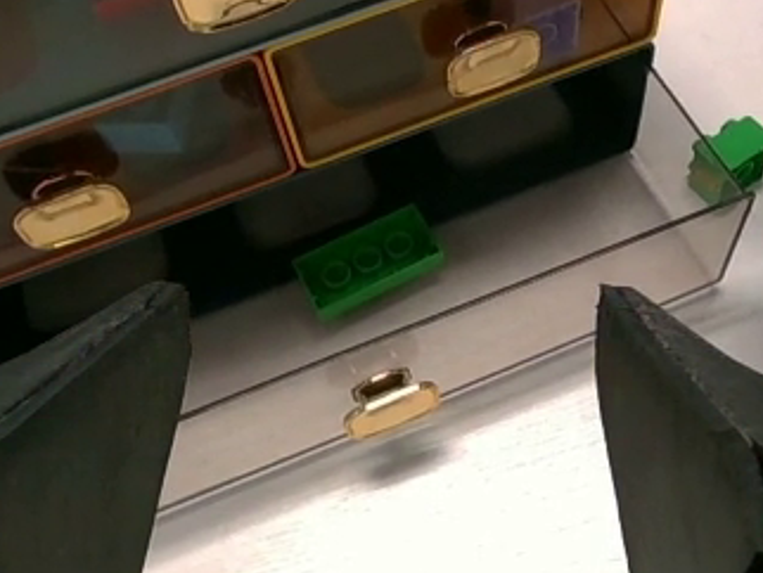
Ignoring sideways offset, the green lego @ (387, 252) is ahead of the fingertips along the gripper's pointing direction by 175 millimeters.
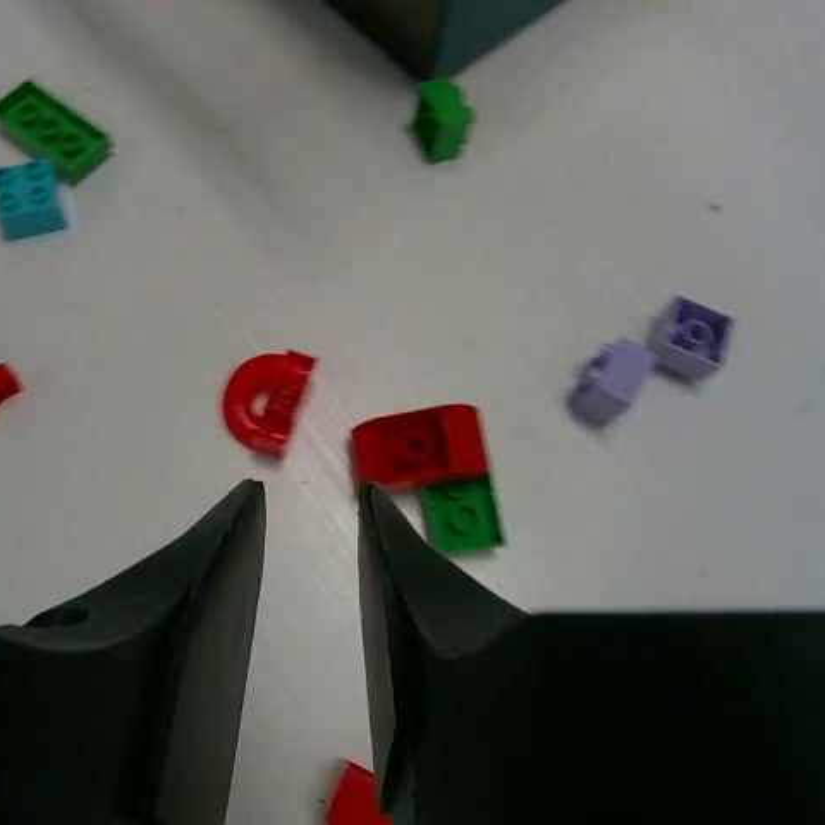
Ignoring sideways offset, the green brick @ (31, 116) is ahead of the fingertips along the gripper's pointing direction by 290 millimeters.
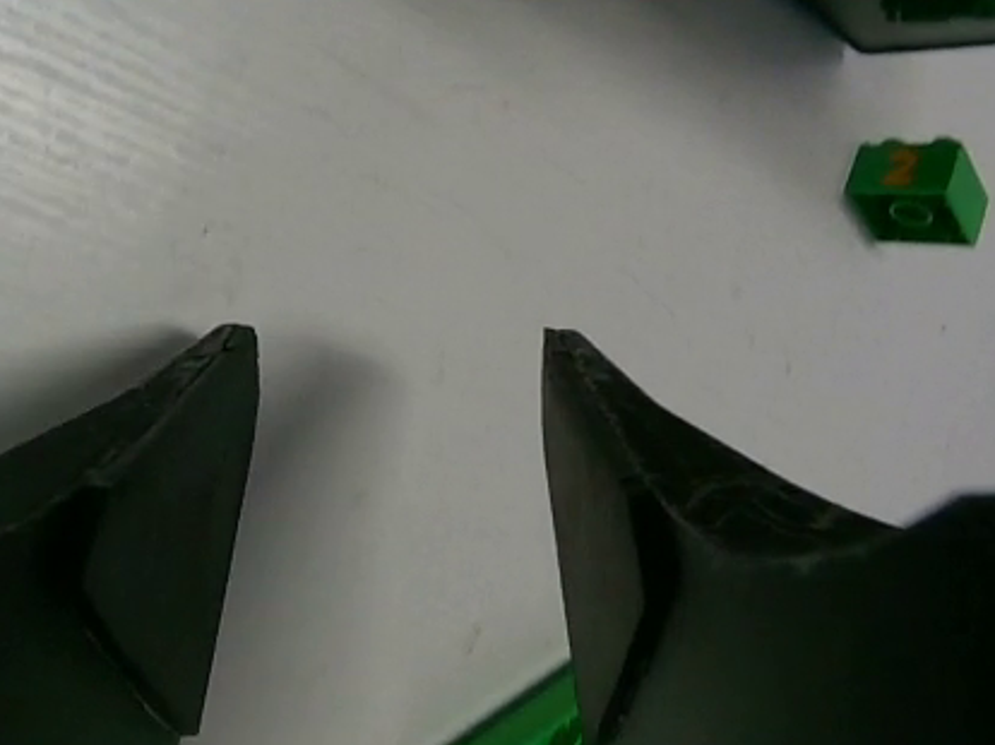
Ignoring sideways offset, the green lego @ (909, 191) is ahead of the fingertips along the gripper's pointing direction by 116 millimeters.
